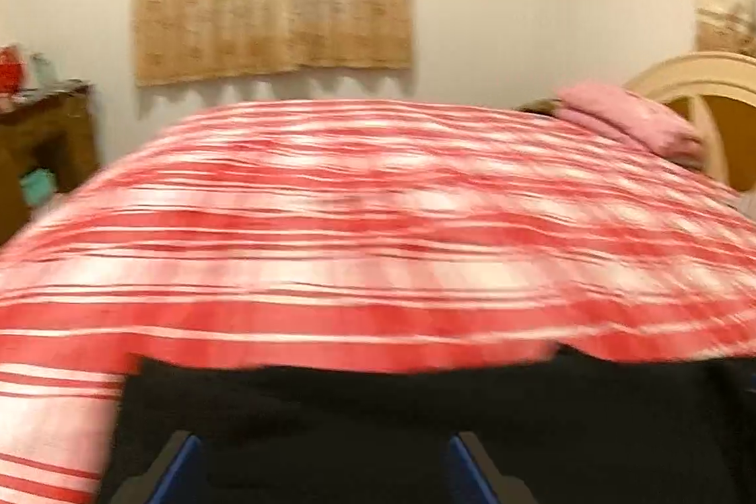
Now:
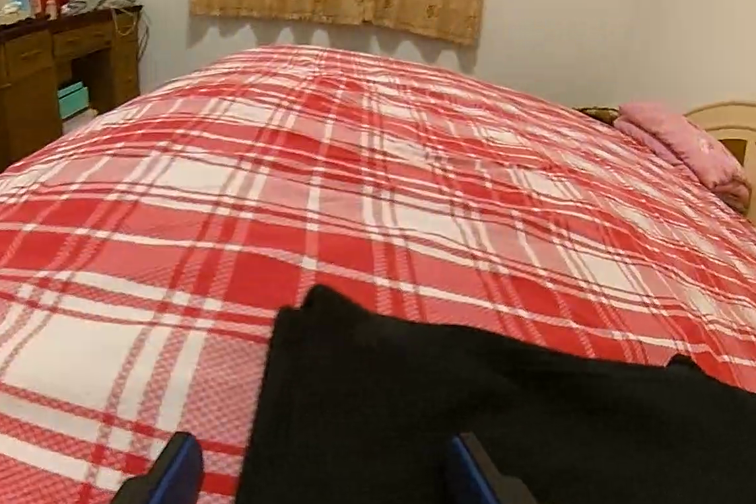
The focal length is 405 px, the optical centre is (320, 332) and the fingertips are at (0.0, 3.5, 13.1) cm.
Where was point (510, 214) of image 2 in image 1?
[384, 242]
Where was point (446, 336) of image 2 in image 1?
[252, 378]
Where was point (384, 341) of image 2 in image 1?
[189, 392]
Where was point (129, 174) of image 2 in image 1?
[53, 278]
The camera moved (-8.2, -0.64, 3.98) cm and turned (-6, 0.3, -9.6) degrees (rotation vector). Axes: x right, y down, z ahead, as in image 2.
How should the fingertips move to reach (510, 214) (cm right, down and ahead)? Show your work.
Same point in image 1: (384, 242)
Lens distortion: too large to triangulate
Depth by eye: about 29.6 cm
Right of the camera: about 15.6 cm
Down from the camera: about -9.7 cm
From the fingertips = (right, down, depth) - fingertips = (15.6, -9.7, 29.6) - (0.0, 3.5, 13.1) = (15.6, -13.2, 16.5) cm
If I closed now, would that point be between the fingertips? no
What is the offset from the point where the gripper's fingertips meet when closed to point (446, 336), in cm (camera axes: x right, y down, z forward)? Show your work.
Same point in image 1: (252, 378)
Lens distortion: small
Without the rotation = (252, 378) rotated by (6, -0.3, 9.6) degrees = (247, 324)
Disparity in x = 247 - 446 = -199 px
Pixels from centre = 247 - 320 = -73 px
Depth = (focal length * move right - pixels from centre * move ahead) / disparity = (405 * (-8.2) - (-73) * 3.98) / (-199) = (-3321 - (-290.54)) / (-199) = -3030.46 / (-199) = 15.2 cm
Right of the camera: about 4.9 cm
Down from the camera: about 0.1 cm
From the fingertips = (right, down, depth) - fingertips = (4.9, 0.1, 15.2) - (0.0, 3.5, 13.1) = (4.9, -3.4, 2.1) cm
If I closed now, would that point be between the fingertips? no
